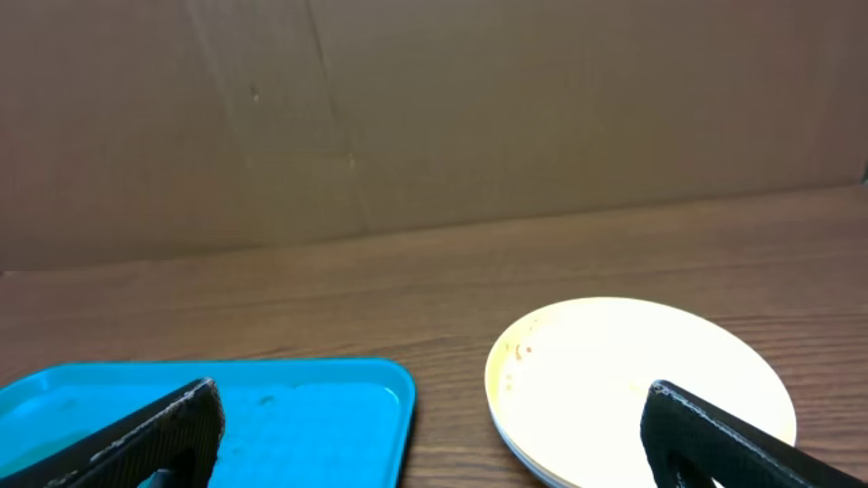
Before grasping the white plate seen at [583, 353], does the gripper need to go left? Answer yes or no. No
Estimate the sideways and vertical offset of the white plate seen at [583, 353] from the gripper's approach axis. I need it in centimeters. right by 11.9 and down by 15.1
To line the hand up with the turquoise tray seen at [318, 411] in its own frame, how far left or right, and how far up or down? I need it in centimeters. left by 9.0 and down by 19.6
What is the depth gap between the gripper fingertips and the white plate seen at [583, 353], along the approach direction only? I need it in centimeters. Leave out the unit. 20.6
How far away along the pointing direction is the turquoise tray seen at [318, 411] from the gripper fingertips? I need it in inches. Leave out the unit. 7.4
